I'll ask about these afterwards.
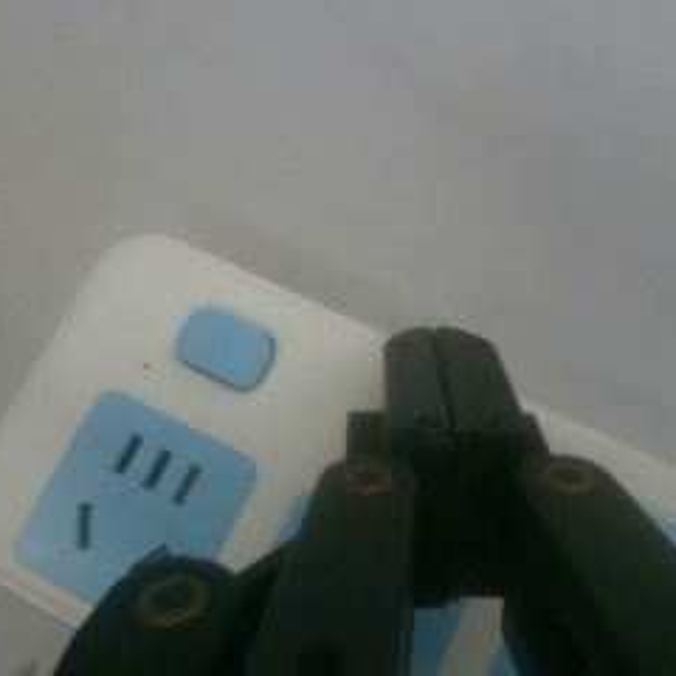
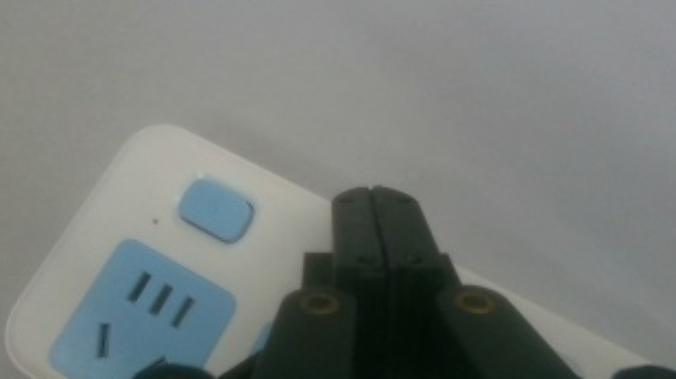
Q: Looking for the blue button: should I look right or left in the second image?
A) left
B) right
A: A
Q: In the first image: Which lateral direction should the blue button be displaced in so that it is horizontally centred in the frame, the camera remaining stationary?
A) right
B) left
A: A
